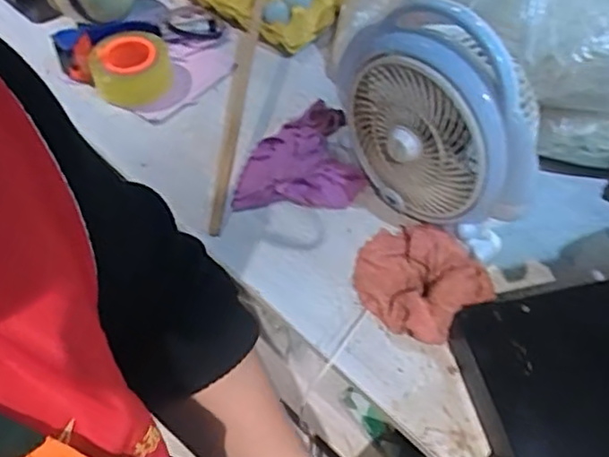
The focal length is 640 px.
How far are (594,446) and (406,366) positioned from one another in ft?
0.610

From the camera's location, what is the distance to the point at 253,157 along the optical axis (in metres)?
0.839

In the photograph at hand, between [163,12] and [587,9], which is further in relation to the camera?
[163,12]

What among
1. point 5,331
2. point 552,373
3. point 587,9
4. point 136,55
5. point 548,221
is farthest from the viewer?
point 136,55

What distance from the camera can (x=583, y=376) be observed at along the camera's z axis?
60.8 cm

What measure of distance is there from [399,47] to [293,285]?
0.919 ft

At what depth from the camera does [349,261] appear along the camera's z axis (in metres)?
0.745

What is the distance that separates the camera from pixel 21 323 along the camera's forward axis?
20.4 cm

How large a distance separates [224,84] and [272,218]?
0.849ft

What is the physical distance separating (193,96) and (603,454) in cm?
67.5

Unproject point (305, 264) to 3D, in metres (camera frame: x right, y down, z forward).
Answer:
(0.002, 0.042, 0.747)

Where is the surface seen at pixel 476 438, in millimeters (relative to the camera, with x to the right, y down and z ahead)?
(163, 200, 613)

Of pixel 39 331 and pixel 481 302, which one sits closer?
pixel 39 331

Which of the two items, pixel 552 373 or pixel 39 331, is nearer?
pixel 39 331

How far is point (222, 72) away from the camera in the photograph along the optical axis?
94.2 centimetres

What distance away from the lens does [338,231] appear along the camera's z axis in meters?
0.770

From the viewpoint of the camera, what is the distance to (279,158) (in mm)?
807

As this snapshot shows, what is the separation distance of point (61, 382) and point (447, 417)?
48.0 centimetres

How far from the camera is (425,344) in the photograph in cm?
67.4

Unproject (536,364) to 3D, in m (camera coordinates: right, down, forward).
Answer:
(0.219, 0.128, 0.608)

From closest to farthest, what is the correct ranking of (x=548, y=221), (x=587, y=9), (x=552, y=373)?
(x=552, y=373), (x=587, y=9), (x=548, y=221)

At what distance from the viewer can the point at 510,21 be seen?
0.704 meters

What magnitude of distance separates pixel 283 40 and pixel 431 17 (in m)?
0.377
